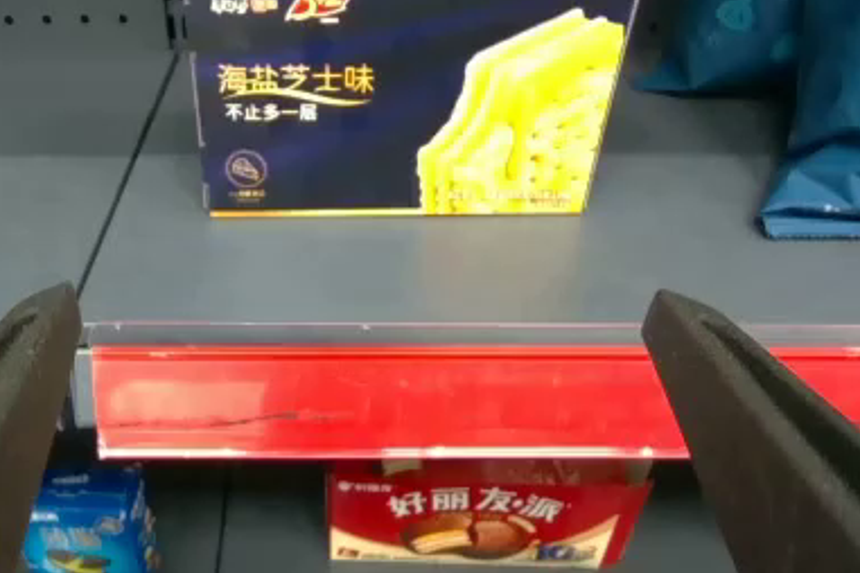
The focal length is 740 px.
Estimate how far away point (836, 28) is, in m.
0.32
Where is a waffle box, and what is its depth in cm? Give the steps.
Location: (405, 59)
Opposite edges: (192, 72), (617, 72)
Size in pixels = 617 − 192 = 425 px
Actual size ≈ 16.3 cm
Distance from the camera = focal length × actual size / size in pixels = 740 × 16.3 / 425 = 28.4 cm
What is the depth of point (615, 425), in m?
0.27
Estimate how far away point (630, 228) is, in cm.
31.5
